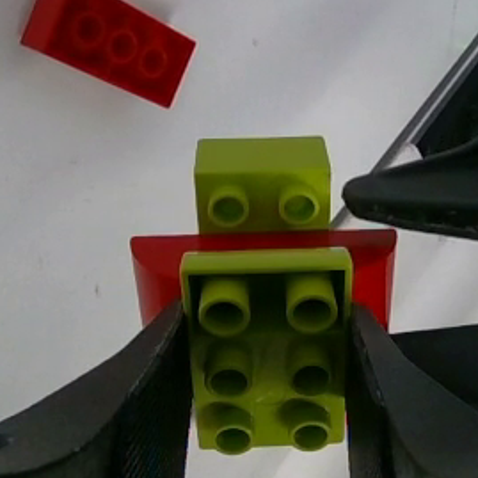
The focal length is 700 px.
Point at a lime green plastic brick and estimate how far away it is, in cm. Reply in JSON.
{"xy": [256, 183], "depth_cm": 15.7}
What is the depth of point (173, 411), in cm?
11.4
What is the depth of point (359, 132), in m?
0.43
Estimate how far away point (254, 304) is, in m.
0.14
